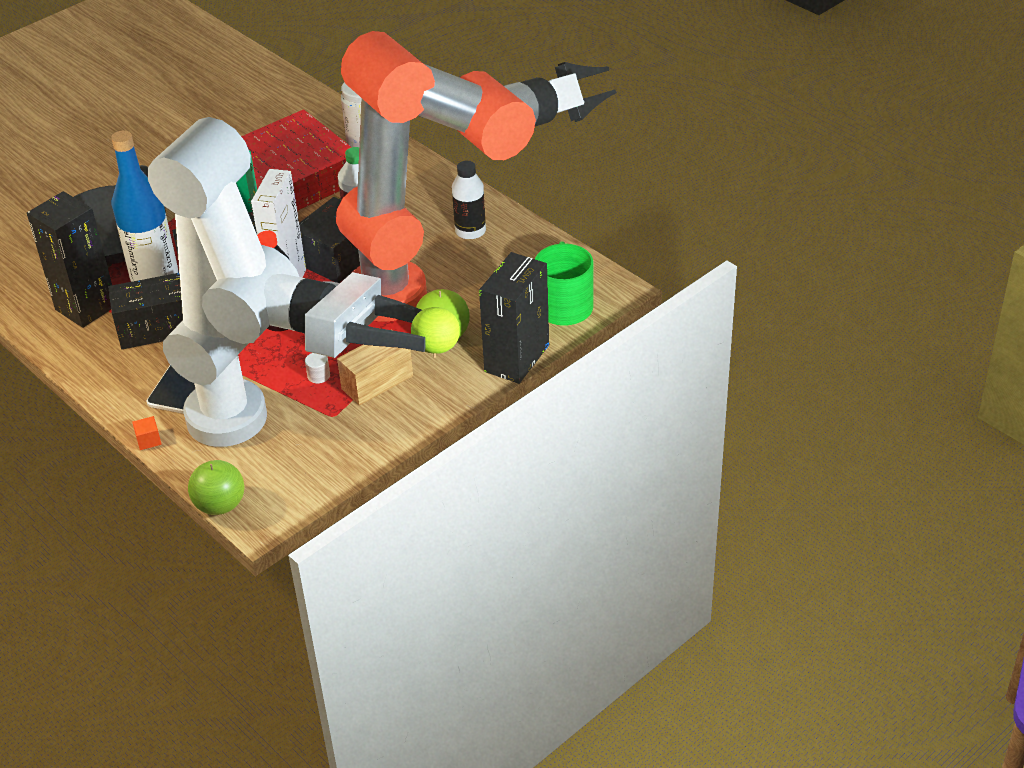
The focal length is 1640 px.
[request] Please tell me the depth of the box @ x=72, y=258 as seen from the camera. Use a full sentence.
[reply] The distance from the camera to the box @ x=72, y=258 comes out to 2.49m.
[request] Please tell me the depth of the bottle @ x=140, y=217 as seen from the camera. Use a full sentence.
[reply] The distance from the camera to the bottle @ x=140, y=217 comes out to 2.48m.
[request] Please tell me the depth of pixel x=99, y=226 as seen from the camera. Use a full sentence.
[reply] The distance from the camera to pixel x=99, y=226 comes out to 2.75m.
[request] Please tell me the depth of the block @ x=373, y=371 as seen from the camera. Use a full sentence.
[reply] The distance from the camera to the block @ x=373, y=371 comes out to 2.40m.
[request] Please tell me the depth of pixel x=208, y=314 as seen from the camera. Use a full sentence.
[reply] The distance from the camera to pixel x=208, y=314 comes out to 2.13m.
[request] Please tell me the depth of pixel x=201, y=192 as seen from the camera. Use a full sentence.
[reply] The distance from the camera to pixel x=201, y=192 comes out to 2.03m.
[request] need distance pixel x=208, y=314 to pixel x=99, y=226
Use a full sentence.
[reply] The direct distance between pixel x=208, y=314 and pixel x=99, y=226 works out to 0.71m.
